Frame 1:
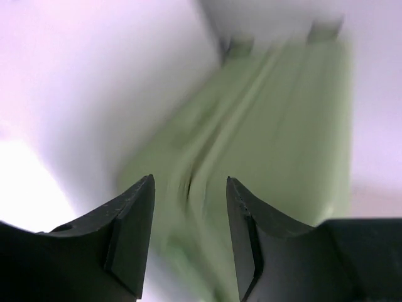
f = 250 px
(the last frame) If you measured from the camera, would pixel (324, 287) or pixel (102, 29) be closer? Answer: Pixel (324, 287) is closer to the camera.
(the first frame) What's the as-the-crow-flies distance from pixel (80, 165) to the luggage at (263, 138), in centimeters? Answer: The distance is about 21.6 cm.
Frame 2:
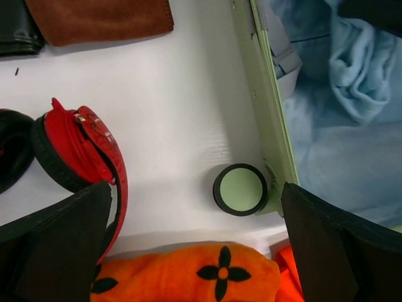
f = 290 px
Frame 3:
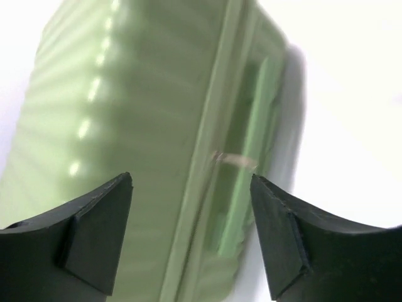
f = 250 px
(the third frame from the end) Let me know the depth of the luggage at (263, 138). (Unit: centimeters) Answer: Maybe 30.3 cm.
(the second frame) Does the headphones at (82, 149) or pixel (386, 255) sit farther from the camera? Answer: It would be the headphones at (82, 149).
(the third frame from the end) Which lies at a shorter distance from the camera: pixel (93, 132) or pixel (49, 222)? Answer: pixel (49, 222)
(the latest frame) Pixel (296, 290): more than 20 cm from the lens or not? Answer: no
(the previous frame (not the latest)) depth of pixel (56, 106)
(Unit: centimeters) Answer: Around 27.8 cm.
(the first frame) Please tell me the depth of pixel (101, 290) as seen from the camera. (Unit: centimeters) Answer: I'd estimate 7.2 cm.
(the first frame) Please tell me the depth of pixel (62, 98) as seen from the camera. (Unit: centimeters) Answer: About 25.3 cm.
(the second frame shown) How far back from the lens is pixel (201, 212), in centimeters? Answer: It's roughly 34.4 cm from the lens.
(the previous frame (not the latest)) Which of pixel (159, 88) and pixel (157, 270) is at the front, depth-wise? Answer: Closer: pixel (157, 270)
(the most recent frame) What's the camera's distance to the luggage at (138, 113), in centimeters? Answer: I'd estimate 19.5 cm.
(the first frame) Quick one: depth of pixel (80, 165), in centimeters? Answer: Depth: 27.1 cm.
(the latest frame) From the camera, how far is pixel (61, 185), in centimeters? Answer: 19.9 cm or so.
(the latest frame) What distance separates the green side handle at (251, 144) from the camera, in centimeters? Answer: 27.4 cm, roughly.
